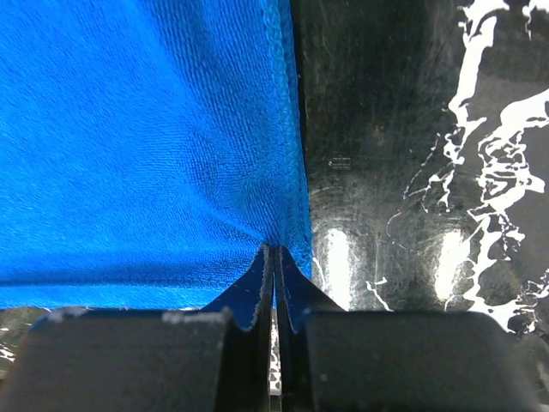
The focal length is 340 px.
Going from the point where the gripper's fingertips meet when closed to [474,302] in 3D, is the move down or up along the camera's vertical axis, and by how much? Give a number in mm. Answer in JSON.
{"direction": "down", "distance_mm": 29}

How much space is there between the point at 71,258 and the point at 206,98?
0.13m

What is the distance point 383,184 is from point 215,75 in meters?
0.08

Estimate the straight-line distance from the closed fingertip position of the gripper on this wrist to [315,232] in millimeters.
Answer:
24

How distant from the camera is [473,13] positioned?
0.10 meters

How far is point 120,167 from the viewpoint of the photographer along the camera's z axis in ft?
0.48

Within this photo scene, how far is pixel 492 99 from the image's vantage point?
115 mm

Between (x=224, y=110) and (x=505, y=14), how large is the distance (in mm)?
95

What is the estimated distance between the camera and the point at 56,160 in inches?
5.84

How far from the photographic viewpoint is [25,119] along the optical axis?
13.8cm

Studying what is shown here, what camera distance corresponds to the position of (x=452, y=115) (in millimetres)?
120

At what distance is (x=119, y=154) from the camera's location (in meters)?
0.14

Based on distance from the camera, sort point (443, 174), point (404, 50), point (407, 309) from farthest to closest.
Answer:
point (407, 309) → point (443, 174) → point (404, 50)

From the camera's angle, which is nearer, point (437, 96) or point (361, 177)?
point (437, 96)

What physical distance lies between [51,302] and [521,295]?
0.27m

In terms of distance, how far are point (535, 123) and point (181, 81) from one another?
12.7 cm

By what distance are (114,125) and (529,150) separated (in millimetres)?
161

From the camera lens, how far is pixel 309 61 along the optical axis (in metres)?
0.12

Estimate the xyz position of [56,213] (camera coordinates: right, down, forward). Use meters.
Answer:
(-0.111, 0.002, 0.167)

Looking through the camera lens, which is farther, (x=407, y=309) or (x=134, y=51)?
(x=407, y=309)

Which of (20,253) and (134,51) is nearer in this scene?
(134,51)

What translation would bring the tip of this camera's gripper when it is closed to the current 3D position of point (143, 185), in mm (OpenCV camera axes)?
(-59, -30, 2)

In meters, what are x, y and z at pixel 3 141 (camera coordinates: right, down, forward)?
(-0.119, -0.030, 0.144)

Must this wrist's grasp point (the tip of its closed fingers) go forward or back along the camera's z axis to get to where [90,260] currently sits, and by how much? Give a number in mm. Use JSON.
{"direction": "forward", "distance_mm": 35}

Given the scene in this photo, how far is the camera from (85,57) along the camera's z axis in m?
0.12

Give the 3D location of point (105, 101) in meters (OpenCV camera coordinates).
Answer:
(-0.067, -0.042, 0.130)

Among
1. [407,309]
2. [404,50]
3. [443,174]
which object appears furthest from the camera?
[407,309]
